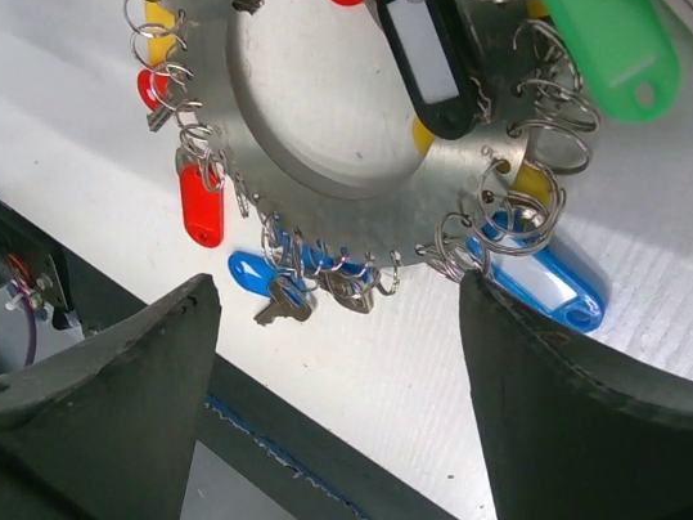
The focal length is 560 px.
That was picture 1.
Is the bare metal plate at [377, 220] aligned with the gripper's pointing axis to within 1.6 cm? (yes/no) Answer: no
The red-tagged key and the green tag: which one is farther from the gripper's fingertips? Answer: the red-tagged key
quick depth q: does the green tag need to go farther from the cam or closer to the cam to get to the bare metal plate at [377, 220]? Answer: farther
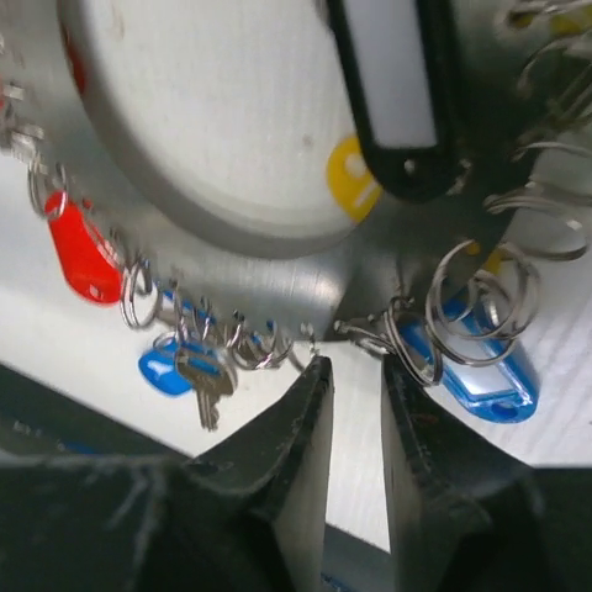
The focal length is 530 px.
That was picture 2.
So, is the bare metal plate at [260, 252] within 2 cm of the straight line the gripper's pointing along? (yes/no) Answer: no
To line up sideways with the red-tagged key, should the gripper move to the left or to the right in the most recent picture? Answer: left
